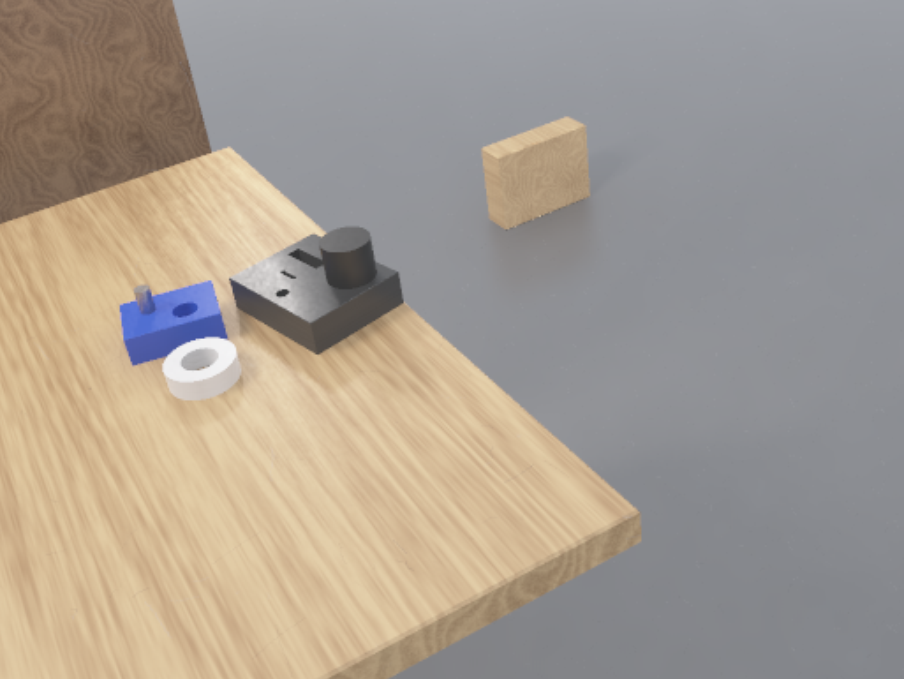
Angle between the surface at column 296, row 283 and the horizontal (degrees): 3
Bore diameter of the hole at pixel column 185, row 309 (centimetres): 2.3
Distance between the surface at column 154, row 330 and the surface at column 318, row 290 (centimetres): 14.4
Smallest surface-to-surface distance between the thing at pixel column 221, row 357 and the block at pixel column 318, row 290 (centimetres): 4.9
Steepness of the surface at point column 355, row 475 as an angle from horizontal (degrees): 0
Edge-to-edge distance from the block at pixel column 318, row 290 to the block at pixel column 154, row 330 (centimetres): 1.5
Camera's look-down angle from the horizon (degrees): 34
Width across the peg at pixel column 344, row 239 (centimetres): 4.5
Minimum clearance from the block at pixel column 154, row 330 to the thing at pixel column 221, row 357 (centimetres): 1.8
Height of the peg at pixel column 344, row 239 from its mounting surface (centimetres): 3.7
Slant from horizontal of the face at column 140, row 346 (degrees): 89
